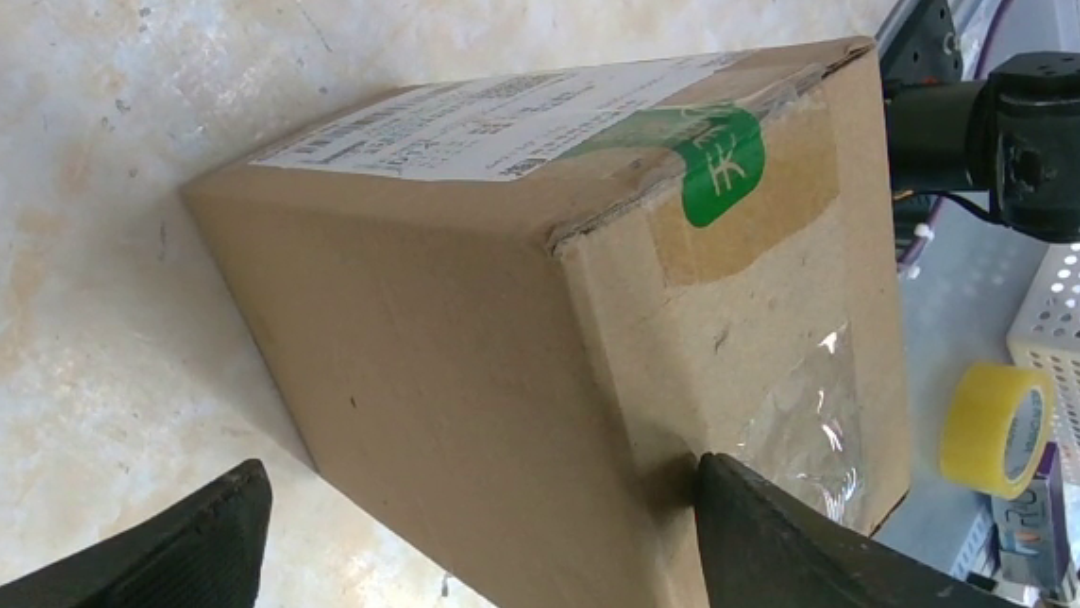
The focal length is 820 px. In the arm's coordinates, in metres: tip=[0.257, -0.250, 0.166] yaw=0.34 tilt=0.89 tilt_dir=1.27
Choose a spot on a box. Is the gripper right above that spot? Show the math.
Box: at (557, 267)
Going straight down, the gripper lands at: (204, 353)
Offset right in the image ≈ -0.003 m
Offset up in the image ≈ 0.039 m
Image right, in the arm's axes = (cos(yaw), sin(yaw)) = (cos(0.34), sin(0.34)) = (0.943, 0.333)
Image up, in the arm's axes = (-sin(yaw), cos(yaw)) = (-0.333, 0.943)
Move = offset right × image right + offset up × image up = -0.003 × (0.943, 0.333) + 0.039 × (-0.333, 0.943) = (-0.016, 0.036) m
New position = tip + move = (0.257, -0.250) + (-0.016, 0.036) = (0.241, -0.214) m
Length of the move = √((-0.016)² + 0.036²) = 0.039 m
Lined up (within 0.02 m)? 0.039 ≥ 0.02, so no
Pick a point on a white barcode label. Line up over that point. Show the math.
White barcode label: at (497, 144)
Going straight down, the gripper lands at: (204, 353)
Offset right in the image ≈ 0.023 m
Offset up in the image ≈ 0.061 m
Image right, in the arm's axes = (cos(yaw), sin(yaw)) = (cos(0.34), sin(0.34)) = (0.943, 0.333)
Image up, in the arm's axes = (-sin(yaw), cos(yaw)) = (-0.333, 0.943)
Move = offset right × image right + offset up × image up = 0.023 × (0.943, 0.333) + 0.061 × (-0.333, 0.943) = (0.001, 0.065) m
New position = tip + move = (0.257, -0.250) + (0.001, 0.065) = (0.258, -0.185) m
Length of the move = √(0.001² + 0.065²) = 0.065 m
Lined up before moving (within 0.02 m)? 0.065 ≥ 0.02, so no
